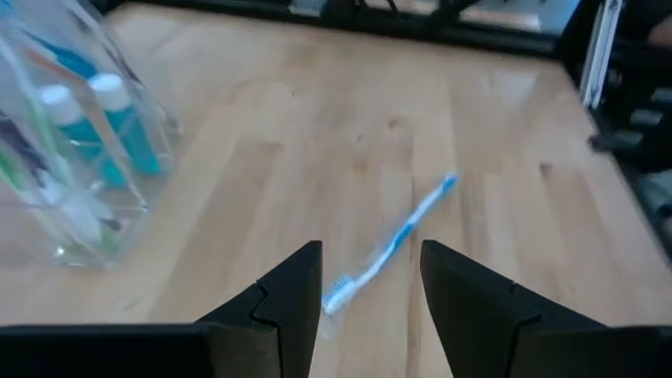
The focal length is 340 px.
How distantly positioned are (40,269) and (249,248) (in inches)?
6.16

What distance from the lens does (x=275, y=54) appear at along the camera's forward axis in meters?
0.486

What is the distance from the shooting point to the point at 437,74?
48.1 cm

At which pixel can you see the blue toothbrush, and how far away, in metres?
(394, 247), 0.284 metres

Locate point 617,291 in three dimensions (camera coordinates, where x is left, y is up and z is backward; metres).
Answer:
(-0.231, -0.082, -0.278)

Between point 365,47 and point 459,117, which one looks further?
point 365,47

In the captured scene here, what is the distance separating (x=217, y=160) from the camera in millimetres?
344

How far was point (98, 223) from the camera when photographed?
267 millimetres

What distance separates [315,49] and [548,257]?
40.3 centimetres

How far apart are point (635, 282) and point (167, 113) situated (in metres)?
0.484

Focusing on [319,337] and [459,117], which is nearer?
[319,337]

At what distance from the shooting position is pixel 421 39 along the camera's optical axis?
0.537m

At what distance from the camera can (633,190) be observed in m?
0.353

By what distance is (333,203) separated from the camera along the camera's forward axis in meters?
0.318

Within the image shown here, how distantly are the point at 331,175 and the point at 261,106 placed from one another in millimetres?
137

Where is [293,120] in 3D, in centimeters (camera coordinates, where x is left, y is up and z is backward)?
(5.2, 8.3, -39.3)

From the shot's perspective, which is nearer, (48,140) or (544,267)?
(48,140)

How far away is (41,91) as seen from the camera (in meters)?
0.242
